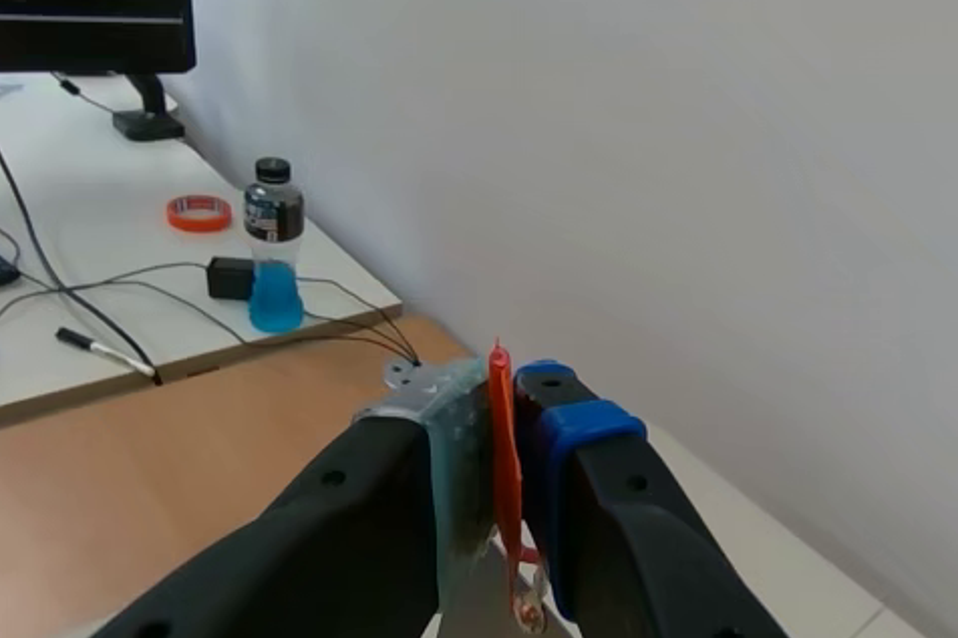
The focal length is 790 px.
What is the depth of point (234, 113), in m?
1.371
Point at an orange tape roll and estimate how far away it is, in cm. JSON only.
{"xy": [198, 214], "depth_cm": 119.6}
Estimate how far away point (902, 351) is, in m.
0.644
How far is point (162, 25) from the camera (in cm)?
118.2
